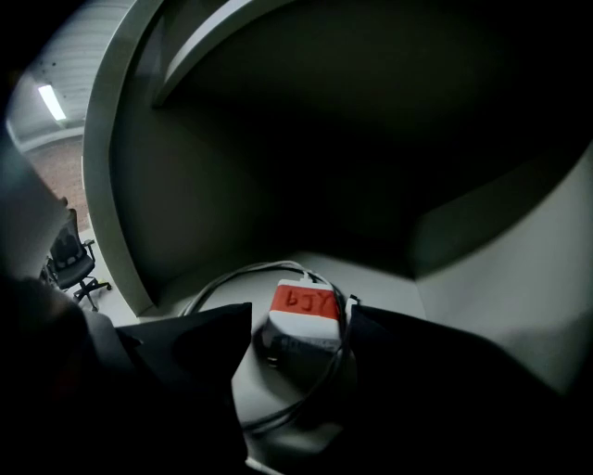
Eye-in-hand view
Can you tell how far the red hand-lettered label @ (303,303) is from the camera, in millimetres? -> 92mm
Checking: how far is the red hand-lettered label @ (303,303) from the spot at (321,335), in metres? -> 0.024m
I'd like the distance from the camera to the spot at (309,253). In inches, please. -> 9.5in
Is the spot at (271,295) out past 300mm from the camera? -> no
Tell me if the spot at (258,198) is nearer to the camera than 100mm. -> no
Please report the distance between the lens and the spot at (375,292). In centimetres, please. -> 16.4cm
